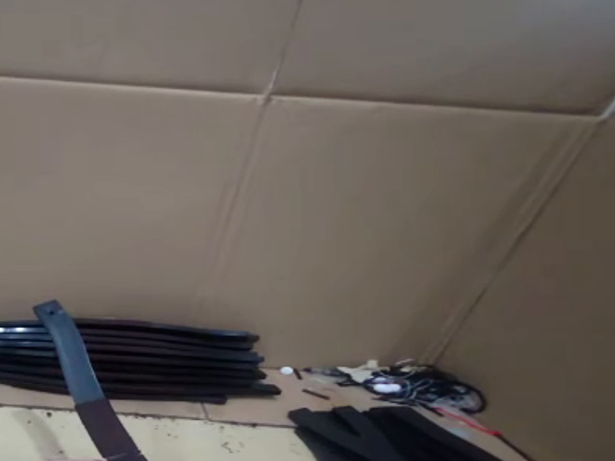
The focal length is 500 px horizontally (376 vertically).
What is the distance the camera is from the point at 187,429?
0.525 metres

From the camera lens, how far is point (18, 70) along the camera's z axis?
0.541m

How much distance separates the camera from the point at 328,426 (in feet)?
1.954

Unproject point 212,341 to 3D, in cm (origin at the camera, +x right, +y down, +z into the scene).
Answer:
(-10.0, 18.1, 65.8)

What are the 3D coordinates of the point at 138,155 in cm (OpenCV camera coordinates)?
(-18.2, -12.4, 61.3)

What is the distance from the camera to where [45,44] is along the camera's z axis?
54.8 cm

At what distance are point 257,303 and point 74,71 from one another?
0.432 m

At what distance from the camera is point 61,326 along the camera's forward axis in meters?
0.384

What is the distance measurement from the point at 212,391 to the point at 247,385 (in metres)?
0.059

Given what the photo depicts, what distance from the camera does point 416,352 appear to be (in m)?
0.850

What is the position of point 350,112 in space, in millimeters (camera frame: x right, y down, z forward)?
(33, -158, 682)

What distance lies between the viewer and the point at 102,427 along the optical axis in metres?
0.332

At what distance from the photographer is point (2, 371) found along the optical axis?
0.510m

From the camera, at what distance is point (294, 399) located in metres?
0.675
